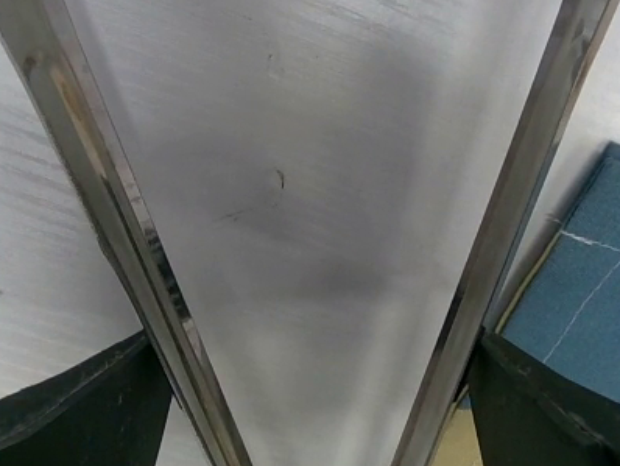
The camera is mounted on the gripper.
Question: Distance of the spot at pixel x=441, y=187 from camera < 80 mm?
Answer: No

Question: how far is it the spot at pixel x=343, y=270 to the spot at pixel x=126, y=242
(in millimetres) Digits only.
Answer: 53

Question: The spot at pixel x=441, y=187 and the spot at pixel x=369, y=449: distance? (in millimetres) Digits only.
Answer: 86

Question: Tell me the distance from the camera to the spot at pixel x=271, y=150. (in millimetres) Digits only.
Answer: 141

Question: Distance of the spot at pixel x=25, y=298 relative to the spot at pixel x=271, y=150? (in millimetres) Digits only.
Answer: 70

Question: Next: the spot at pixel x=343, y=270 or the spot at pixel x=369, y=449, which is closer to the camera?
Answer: spot at pixel x=343, y=270

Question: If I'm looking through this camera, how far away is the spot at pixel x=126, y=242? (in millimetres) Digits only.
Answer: 146

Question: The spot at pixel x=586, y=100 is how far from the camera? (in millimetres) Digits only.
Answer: 143

